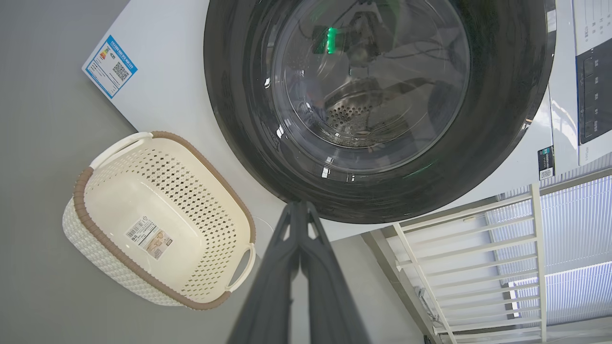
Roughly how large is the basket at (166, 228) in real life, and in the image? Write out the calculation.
Physical span ≈ 28.4 cm
Edge pixels: (95, 159), (232, 291)
Apparent span = √((232 - 95)² + (291 - 159)²) = 190 px
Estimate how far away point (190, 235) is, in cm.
50.9
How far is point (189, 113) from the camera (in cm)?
42.5
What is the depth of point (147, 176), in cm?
46.5
